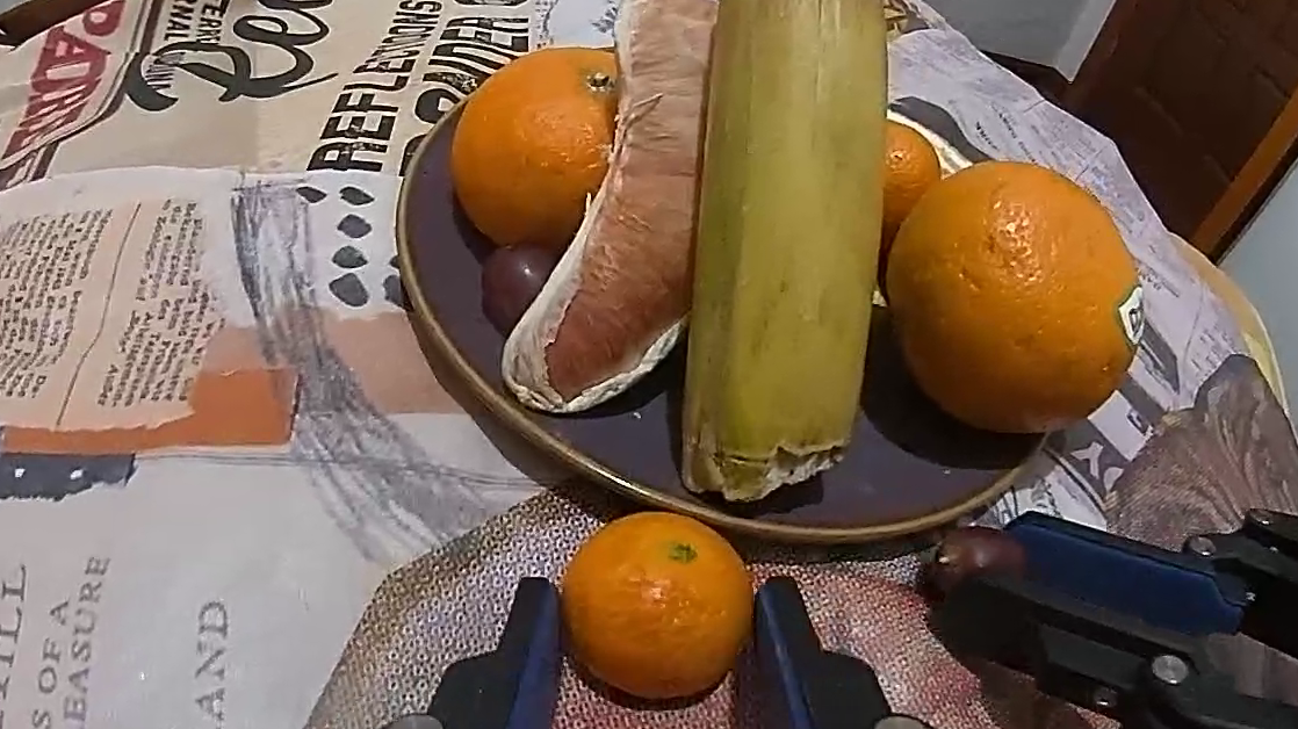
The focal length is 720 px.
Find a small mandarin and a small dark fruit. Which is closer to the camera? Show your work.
Small mandarin: pixel (658, 620), depth ≈ 10.9 cm
Small dark fruit: pixel (516, 273), depth ≈ 15.7 cm
Compare the depths: 10.9 < 15.7
Closer to the camera: small mandarin
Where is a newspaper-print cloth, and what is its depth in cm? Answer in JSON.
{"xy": [80, 319], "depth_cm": 13.7}
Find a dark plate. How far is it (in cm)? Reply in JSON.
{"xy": [637, 440], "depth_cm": 15.2}
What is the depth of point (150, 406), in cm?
13.0
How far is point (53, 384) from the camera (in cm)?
12.4
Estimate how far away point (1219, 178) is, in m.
1.451
